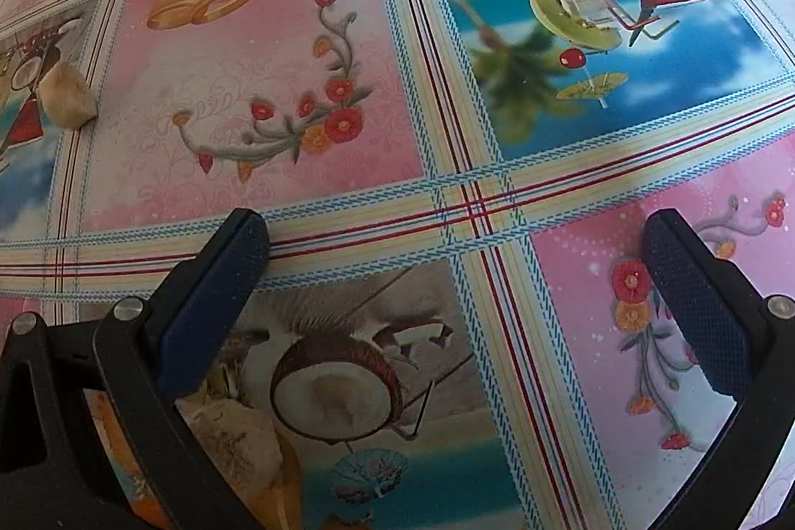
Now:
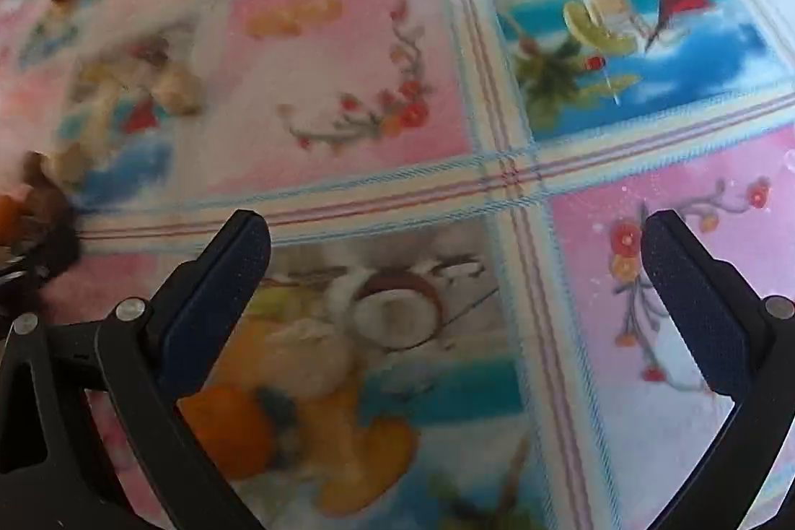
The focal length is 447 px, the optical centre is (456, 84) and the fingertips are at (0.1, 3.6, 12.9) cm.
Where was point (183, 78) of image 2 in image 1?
[71, 76]
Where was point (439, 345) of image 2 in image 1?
[399, 433]
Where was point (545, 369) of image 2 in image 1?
[541, 447]
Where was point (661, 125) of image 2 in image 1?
[657, 135]
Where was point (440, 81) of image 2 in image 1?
[379, 81]
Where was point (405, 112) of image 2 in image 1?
[333, 121]
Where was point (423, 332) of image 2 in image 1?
[375, 417]
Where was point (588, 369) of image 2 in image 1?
[596, 444]
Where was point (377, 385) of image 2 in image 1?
[323, 486]
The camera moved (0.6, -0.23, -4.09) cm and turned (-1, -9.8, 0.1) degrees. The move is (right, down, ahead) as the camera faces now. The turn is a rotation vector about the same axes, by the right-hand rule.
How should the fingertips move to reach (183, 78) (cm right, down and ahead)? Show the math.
Match in image 1: (71, 76)
Lens distortion: too large to triangulate
Depth ≈ 18.8 cm
Right of the camera ≈ -13.3 cm
Down from the camera ≈ -0.3 cm
From the fingertips = (right, down, depth) - fingertips = (-13.3, -0.3, 18.8) - (0.1, 3.6, 12.9) = (-13.4, -3.9, 5.9) cm
Between the fingers? no
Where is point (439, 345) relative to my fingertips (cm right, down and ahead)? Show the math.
Match in image 1: (399, 433)
Lens distortion: too large to triangulate
Depth ≈ 12.4 cm
Right of the camera ≈ -0.5 cm
Down from the camera ≈ 8.3 cm
From the fingertips = (right, down, depth) - fingertips = (-0.5, 8.3, 12.4) - (0.1, 3.6, 12.9) = (-0.6, 4.7, -0.5) cm
Between the fingers? no
